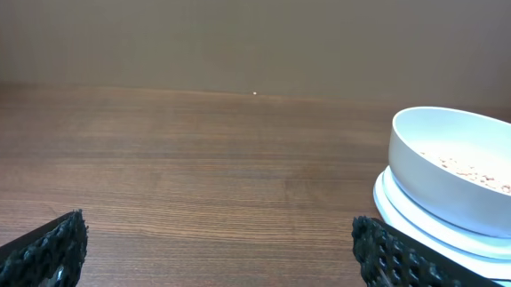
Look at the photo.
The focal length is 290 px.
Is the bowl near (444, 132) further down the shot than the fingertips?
no

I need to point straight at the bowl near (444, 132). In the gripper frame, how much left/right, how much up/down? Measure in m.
0.27 m to the right and 0.09 m down

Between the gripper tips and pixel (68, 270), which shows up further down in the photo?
pixel (68, 270)

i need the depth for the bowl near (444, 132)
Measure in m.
0.36 m

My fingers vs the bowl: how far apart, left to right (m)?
0.27 m to the right

